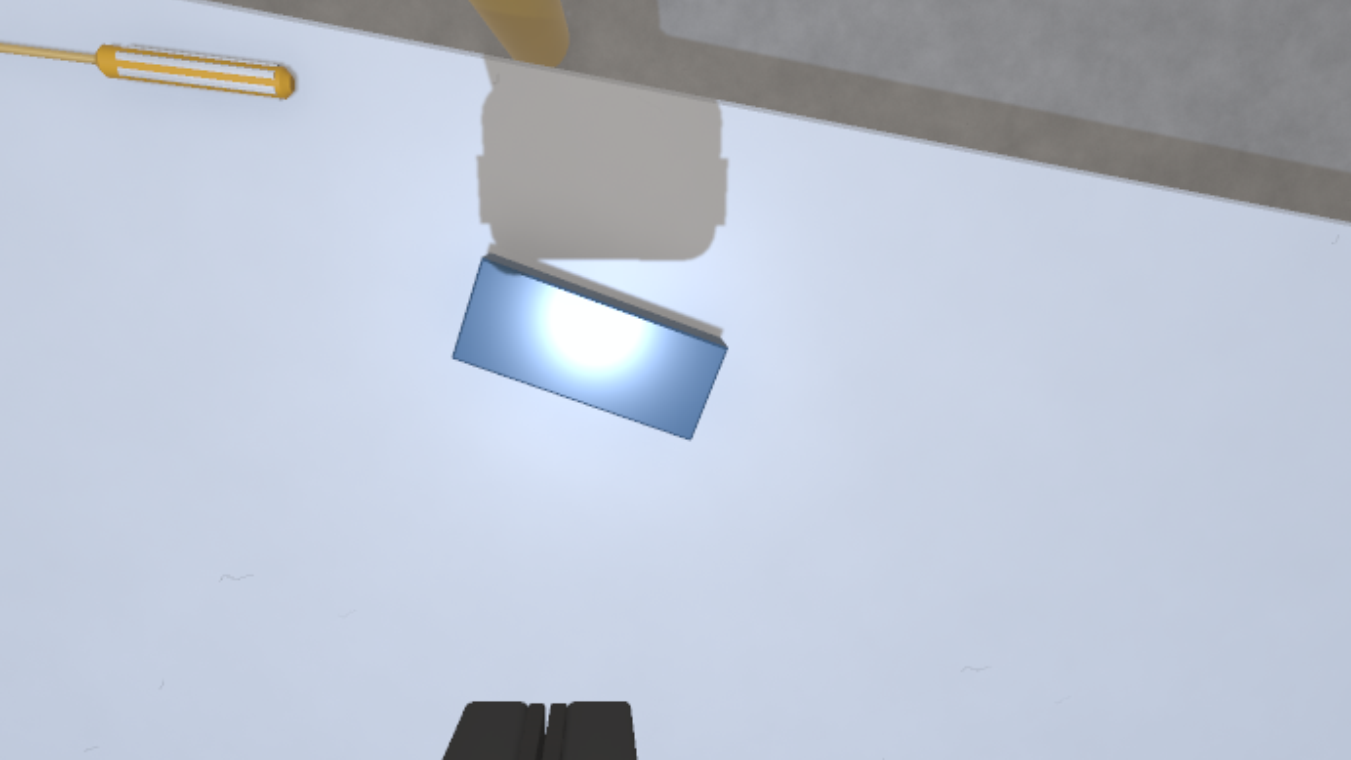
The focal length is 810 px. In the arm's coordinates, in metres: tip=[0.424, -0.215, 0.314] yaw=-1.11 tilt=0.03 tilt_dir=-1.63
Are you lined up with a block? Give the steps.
Block: pixel (588, 346)
Going straight down, the gripper lands at: (592, 353)
Gap right in the image ~ -0.001 m
Gap up in the image ~ 0.003 m
Image right, in the arm's axes = (cos(yaw), sin(yaw)) = (cos(-1.11), sin(-1.11)) = (0.445, -0.896)
Image up, in the arm's axes = (-sin(yaw), cos(yaw)) = (0.896, 0.445)
Move = gap right * image right + gap up * image up = -0.001 * (0.445, -0.896) + 0.003 * (0.896, 0.445) = (0.002, 0.002) m
New position = tip + move = (0.424, -0.215) + (0.002, 0.002) = (0.426, -0.213) m
Length of the move = sqrt(0.002**2 + 0.002**2) = 0.003 m
Lined up (within 0.02 m)? 0.003 < 0.02, so yes
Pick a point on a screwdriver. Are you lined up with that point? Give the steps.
Screwdriver: pixel (153, 67)
Going straight down, the gripper lands at: (592, 353)
Gap right in the image ~ -0.173 m
Gap up in the image ~ 0.110 m
Image right, in the arm's axes = (cos(yaw), sin(yaw)) = (cos(-1.11), sin(-1.11)) = (0.445, -0.896)
Image up, in the arm's axes = (-sin(yaw), cos(yaw)) = (0.896, 0.445)
Move = gap right * image right + gap up * image up = -0.173 * (0.445, -0.896) + 0.110 * (0.896, 0.445) = (0.022, 0.204) m
New position = tip + move = (0.424, -0.215) + (0.022, 0.204) = (0.446, -0.011) m
Length of the move = sqrt(0.022**2 + 0.204**2) = 0.205 m
Lined up (within 0.02 m)? 0.205 >= 0.02, so no
